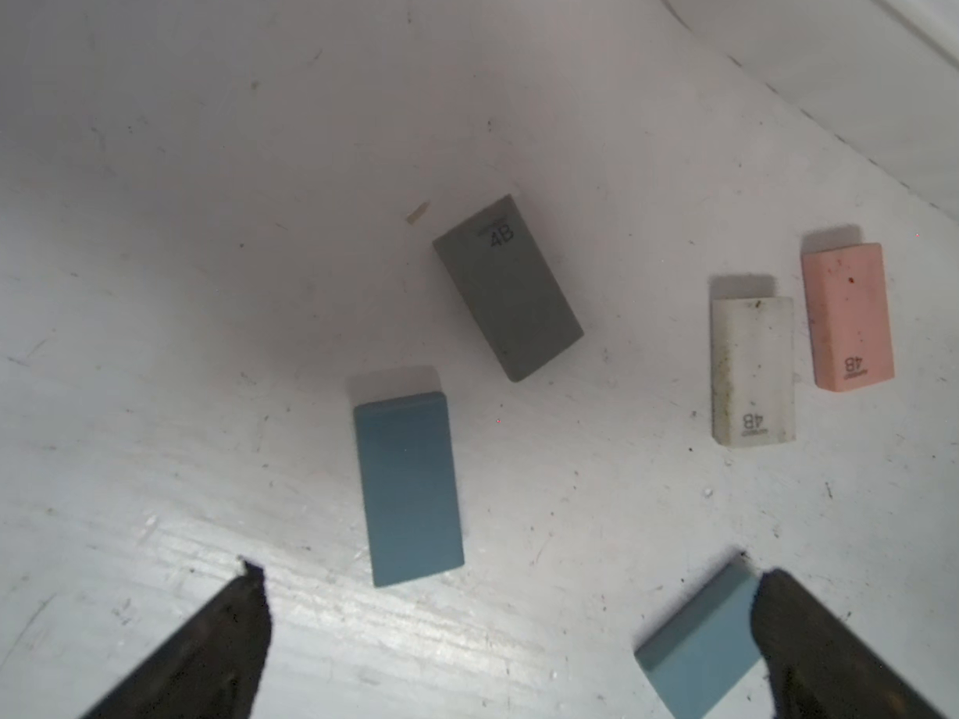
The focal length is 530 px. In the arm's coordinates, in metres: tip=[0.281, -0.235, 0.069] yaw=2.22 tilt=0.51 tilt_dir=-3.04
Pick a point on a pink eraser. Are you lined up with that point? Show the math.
Pink eraser: at (847, 322)
Spot straight below the gripper: (451, 487)
Gap right in the image: about 0.131 m
Gap up in the image: about 0.039 m
Image right, in the arm's axes = (cos(yaw), sin(yaw)) = (cos(2.22), sin(2.22)) = (-0.605, 0.797)
Image up, in the arm's axes = (-sin(yaw), cos(yaw)) = (-0.797, -0.605)
Move = gap right * image right + gap up * image up = 0.131 * (-0.605, 0.797) + 0.039 * (-0.797, -0.605) = (-0.110, 0.081) m
Goal = tip + move = (0.281, -0.235) + (-0.110, 0.081) = (0.171, -0.154) m
Length of the move = sqrt((-0.110)^2 + 0.081^2) = 0.137 m
Lined up (within 0.02 m)? 0.137 >= 0.02, so no
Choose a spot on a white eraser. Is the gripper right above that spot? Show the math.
White eraser: at (749, 322)
Spot straight below the gripper: (451, 487)
Gap right in the image: about 0.093 m
Gap up in the image: about 0.040 m
Image right, in the arm's axes = (cos(yaw), sin(yaw)) = (cos(2.22), sin(2.22)) = (-0.605, 0.797)
Image up, in the arm's axes = (-sin(yaw), cos(yaw)) = (-0.797, -0.605)
Move = gap right * image right + gap up * image up = 0.093 * (-0.605, 0.797) + 0.040 * (-0.797, -0.605) = (-0.088, 0.050) m
Goal = tip + move = (0.281, -0.235) + (-0.088, 0.050) = (0.193, -0.185) m
Length of the move = sqrt((-0.088)^2 + 0.050^2) = 0.101 m
Lined up (within 0.02 m)? 0.101 >= 0.02, so no
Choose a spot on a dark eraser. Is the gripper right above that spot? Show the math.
Dark eraser: at (488, 251)
Spot straight below the gripper: (451, 487)
Gap right in the image: about 0.010 m
Gap up in the image: about 0.060 m
Image right, in the arm's axes = (cos(yaw), sin(yaw)) = (cos(2.22), sin(2.22)) = (-0.605, 0.797)
Image up, in the arm's axes = (-sin(yaw), cos(yaw)) = (-0.797, -0.605)
Move = gap right * image right + gap up * image up = 0.010 * (-0.605, 0.797) + 0.060 * (-0.797, -0.605) = (-0.054, -0.028) m
Goal = tip + move = (0.281, -0.235) + (-0.054, -0.028) = (0.227, -0.263) m
Length of the move = sqrt((-0.054)^2 + (-0.028)^2) = 0.061 m
Lined up (within 0.02 m)? 0.061 >= 0.02, so no
